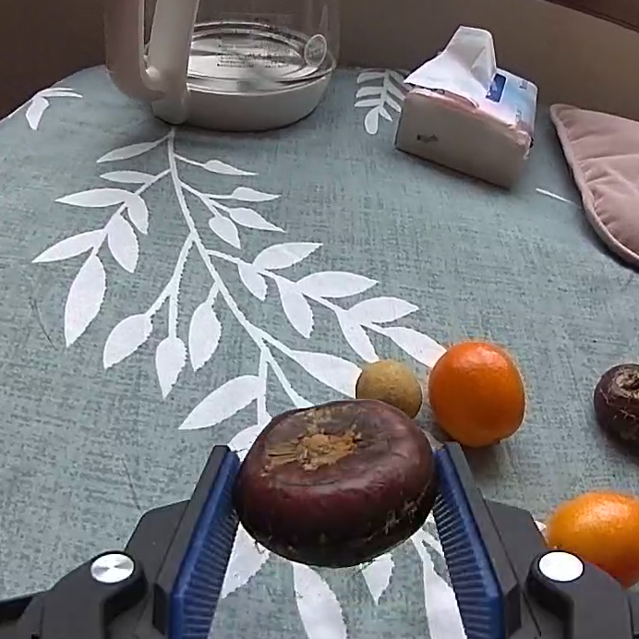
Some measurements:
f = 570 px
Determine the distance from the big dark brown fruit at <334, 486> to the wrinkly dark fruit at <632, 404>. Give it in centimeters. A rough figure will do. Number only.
18
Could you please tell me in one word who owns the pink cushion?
Unknown
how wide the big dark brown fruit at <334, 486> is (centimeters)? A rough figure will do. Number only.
4
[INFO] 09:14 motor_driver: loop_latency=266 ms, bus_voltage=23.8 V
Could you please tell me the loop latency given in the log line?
266 ms
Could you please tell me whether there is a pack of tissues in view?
Yes, there is a pack of tissues in view.
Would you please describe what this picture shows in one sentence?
A gripper with blue-lined jaws holds a dark brownish-red, round item above a grey-green cloth with a white leaf pattern, with several fruits, a pack of tissues, a pink cushion and a clear container with a white base and handle around it.
